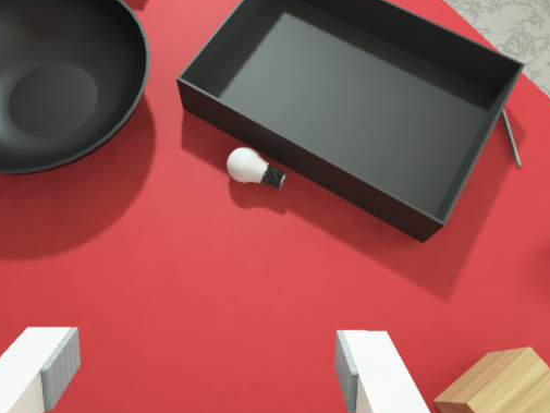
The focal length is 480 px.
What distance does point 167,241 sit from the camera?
378mm

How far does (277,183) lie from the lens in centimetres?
38.4

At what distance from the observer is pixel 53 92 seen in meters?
0.42

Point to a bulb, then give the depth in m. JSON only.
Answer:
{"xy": [254, 169], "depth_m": 0.379}

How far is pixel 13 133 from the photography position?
0.40m

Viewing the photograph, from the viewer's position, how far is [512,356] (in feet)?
1.03

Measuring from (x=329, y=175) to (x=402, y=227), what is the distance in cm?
7.1

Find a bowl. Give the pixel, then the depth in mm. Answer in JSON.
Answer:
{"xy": [28, 75], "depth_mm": 422}

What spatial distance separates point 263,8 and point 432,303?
12.30 inches

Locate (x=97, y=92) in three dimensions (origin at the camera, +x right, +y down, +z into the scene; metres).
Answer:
(-0.160, -0.103, 0.420)

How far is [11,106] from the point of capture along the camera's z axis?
0.41m

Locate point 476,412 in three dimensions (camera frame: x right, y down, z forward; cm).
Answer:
(12.0, 12.3, 29.3)

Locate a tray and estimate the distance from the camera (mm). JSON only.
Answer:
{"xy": [352, 93], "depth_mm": 434}

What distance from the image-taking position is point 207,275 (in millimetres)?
370

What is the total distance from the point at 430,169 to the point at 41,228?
326mm

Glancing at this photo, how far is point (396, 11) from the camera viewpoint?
1.385 feet

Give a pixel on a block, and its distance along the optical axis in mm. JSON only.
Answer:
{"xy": [508, 397], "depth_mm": 297}
